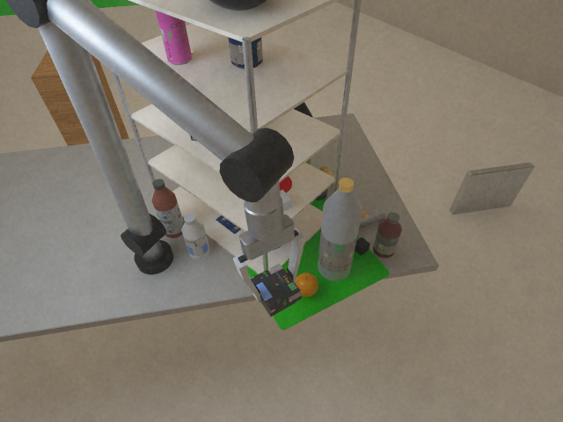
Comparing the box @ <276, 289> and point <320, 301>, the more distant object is point <320, 301>.
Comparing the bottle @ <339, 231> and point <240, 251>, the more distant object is point <240, 251>.
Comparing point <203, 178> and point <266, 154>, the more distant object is point <203, 178>.
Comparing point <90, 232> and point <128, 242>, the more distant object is point <90, 232>.
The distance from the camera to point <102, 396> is 1465 millimeters.
